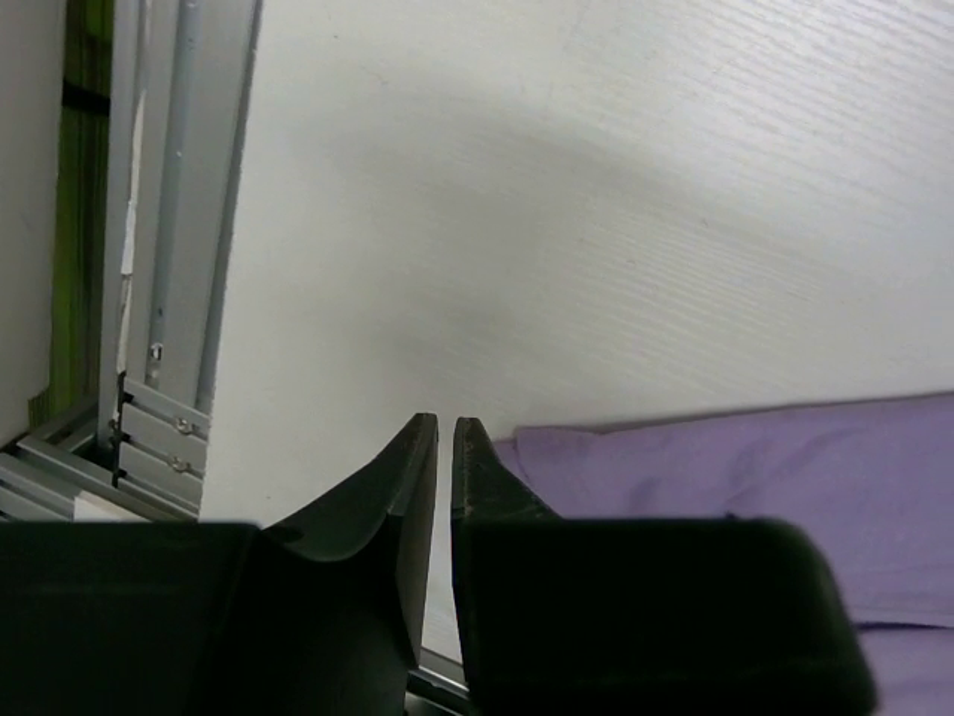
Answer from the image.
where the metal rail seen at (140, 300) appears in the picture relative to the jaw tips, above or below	above
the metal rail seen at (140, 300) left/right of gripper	left
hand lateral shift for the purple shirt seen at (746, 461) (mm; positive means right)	112
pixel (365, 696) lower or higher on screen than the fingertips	lower
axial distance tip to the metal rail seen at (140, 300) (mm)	119
